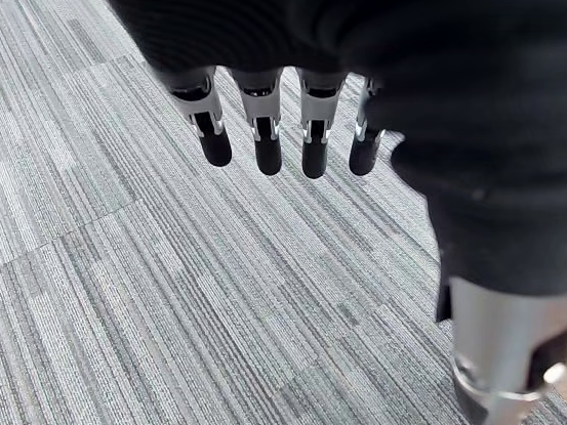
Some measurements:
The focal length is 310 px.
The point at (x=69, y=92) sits 84.6 cm from the camera.
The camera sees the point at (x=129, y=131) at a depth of 78.3 cm.
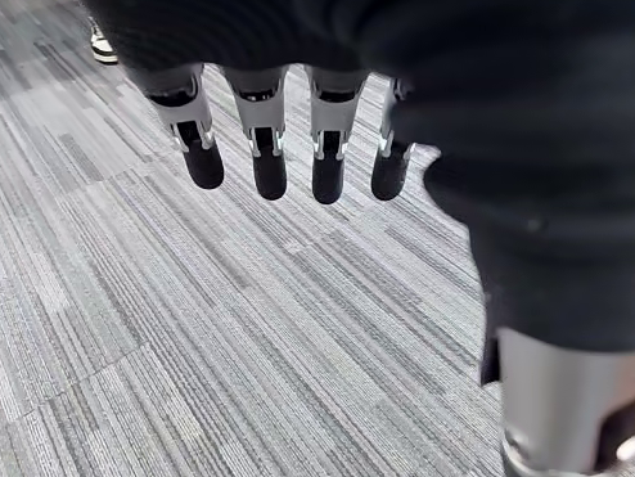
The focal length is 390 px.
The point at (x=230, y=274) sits 76.1 cm from the camera.
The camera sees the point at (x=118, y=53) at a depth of 8.4 cm.
